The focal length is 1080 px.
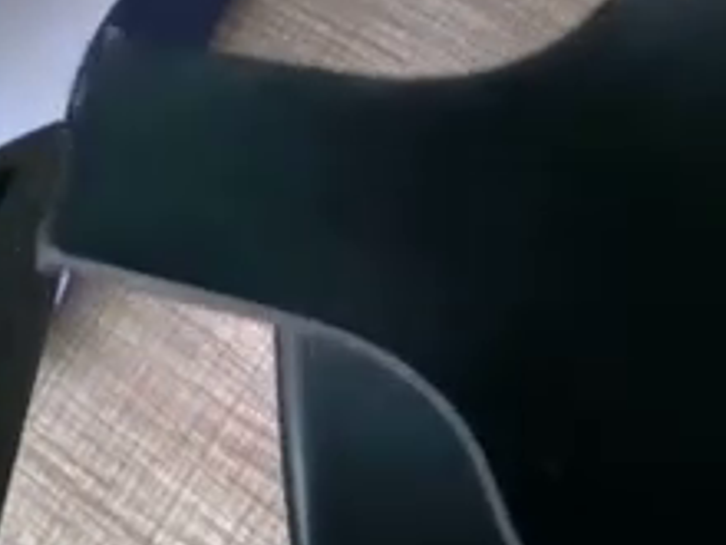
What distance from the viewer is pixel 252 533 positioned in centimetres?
16.6

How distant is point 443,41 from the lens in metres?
0.17

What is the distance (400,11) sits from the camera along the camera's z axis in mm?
172

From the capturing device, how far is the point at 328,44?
0.571ft

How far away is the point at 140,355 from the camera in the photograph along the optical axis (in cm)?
17.2

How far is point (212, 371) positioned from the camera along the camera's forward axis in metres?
0.17

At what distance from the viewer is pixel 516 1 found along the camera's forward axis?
0.17 meters
